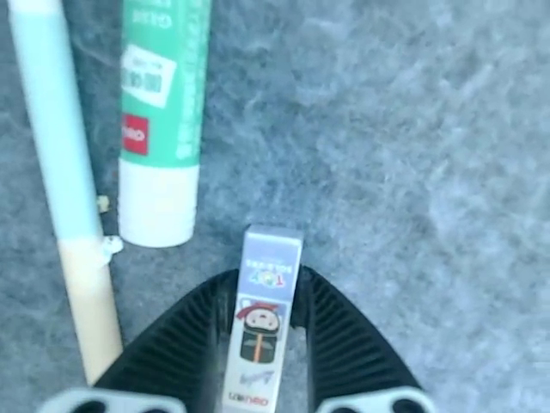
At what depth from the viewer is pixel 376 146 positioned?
108mm

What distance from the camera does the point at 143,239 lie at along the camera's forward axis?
0.101m

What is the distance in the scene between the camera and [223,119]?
0.349 ft

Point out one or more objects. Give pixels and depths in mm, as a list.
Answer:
- small eraser (255, 353): 111 mm
- grey carpet (412, 155): 109 mm
- glue stick (163, 111): 89 mm

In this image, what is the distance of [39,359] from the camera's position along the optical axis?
5.32 inches

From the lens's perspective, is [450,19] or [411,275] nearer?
[450,19]

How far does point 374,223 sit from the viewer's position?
0.115 meters

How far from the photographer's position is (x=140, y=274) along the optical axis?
124 mm

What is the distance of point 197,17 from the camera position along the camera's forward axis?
0.086 metres

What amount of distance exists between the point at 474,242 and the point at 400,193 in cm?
2.8

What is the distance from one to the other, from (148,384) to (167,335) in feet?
0.047

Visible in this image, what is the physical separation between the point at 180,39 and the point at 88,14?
0.108 ft

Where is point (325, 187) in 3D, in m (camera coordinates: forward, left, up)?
(0.112, -0.012, 0.006)

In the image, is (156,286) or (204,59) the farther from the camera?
(156,286)

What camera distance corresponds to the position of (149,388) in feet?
0.255

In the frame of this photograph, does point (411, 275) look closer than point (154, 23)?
No

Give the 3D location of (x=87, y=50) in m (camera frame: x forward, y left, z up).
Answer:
(0.102, 0.052, 0.041)

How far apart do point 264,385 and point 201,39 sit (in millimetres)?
95
